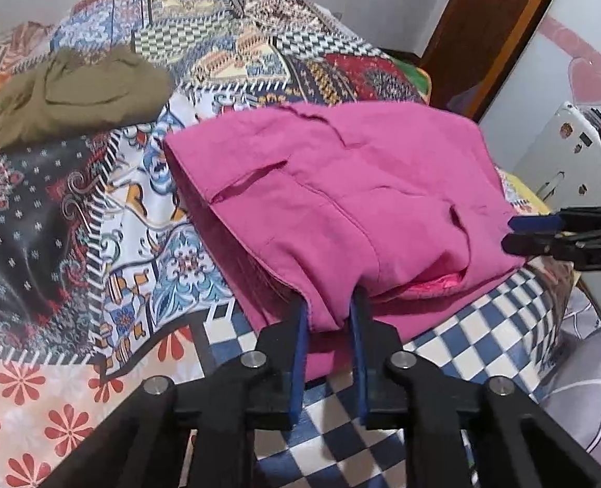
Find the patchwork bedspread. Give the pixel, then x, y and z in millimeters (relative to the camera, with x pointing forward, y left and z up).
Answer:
[68,216], at (208, 188, 17)

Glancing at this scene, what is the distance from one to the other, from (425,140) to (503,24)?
2014mm

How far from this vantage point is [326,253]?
13.4 cm

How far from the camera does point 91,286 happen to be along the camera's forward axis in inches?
7.89

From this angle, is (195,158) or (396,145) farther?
(396,145)

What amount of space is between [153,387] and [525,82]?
1541 millimetres

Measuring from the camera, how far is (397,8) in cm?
168.6

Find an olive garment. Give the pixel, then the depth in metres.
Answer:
(78, 97), 0.285 metres

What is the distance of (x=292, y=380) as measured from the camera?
7.8 centimetres

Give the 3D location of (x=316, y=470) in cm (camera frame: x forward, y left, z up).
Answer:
(11.0, -0.4, -9.5)

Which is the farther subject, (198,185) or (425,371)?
(198,185)

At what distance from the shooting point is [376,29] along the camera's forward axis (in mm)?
1812

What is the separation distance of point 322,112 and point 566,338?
0.329m

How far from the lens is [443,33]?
176.5 cm

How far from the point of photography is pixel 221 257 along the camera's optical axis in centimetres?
17.6

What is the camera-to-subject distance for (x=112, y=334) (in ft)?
0.602

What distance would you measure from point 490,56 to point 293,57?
1.894 m

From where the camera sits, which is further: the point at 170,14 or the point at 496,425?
the point at 170,14

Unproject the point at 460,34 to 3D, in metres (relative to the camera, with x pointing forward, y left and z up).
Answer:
(1.656, -1.082, 1.439)

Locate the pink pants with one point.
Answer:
(344, 195)
